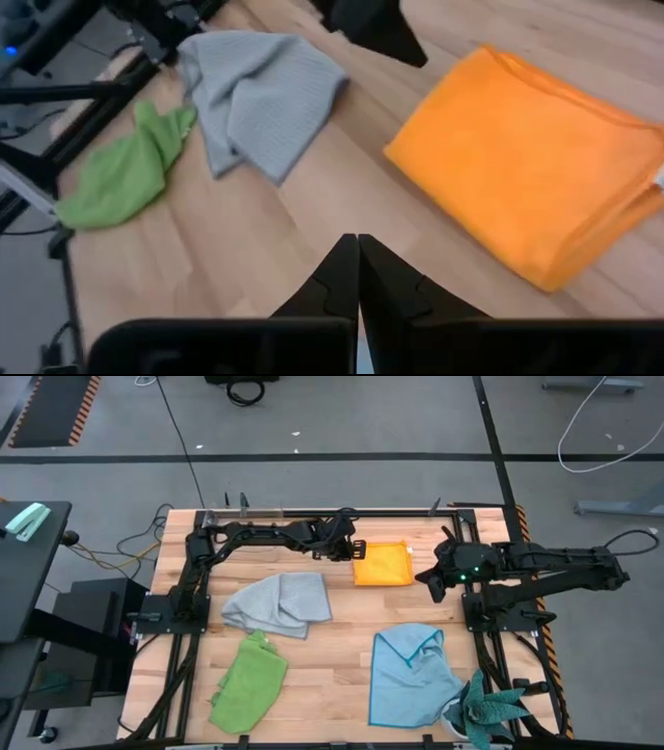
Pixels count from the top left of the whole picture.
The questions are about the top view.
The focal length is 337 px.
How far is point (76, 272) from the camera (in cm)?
51.8
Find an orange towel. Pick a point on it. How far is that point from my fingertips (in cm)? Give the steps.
Where the fingertips would meet: at (361, 247), depth ≈ 10.9 cm
Orange towel: at (540, 177), depth ≈ 27.4 cm
Ahead = object depth - fingertip depth = 27.4 - 10.9 = 16.5 cm
Right of the fingertips ≈ 16.3 cm
Down from the fingertips ≈ -2.9 cm
Straight-line distance = √(ahead² + right² + down²) = √(16.5² + 16.3² + (-2.9)²) = 23.4 cm
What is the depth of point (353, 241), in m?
0.098
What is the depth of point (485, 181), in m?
0.293
